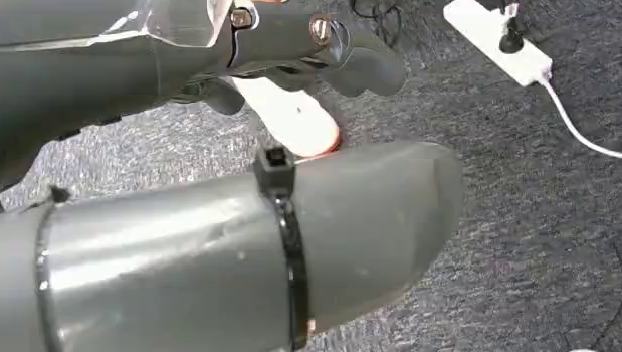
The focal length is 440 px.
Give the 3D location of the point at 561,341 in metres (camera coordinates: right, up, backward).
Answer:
(0.297, -0.197, -0.522)

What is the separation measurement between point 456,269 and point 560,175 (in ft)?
0.619

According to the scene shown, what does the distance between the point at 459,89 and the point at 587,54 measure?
0.181 metres

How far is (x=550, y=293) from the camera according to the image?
1.797 feet

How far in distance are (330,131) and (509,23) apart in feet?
1.003

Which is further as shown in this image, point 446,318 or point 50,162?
point 50,162

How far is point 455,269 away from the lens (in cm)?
59.4

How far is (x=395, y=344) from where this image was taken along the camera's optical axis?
1.889ft

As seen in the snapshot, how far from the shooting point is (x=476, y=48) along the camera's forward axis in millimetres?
734

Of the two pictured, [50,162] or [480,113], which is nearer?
[480,113]

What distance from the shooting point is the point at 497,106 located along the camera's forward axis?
67.7 centimetres

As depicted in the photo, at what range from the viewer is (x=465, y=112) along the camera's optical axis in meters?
0.691

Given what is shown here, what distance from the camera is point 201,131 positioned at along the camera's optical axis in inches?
33.43

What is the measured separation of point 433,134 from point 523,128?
0.125 meters

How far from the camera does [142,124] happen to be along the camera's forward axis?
914 millimetres

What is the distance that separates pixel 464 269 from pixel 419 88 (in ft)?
1.010

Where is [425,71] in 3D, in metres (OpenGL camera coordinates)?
(0.190, 0.173, -0.746)

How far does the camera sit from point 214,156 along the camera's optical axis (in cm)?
80.9

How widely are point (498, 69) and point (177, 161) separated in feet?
1.914

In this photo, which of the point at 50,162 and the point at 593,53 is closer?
the point at 593,53

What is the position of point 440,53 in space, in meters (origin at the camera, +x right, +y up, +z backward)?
(0.217, 0.205, -0.752)
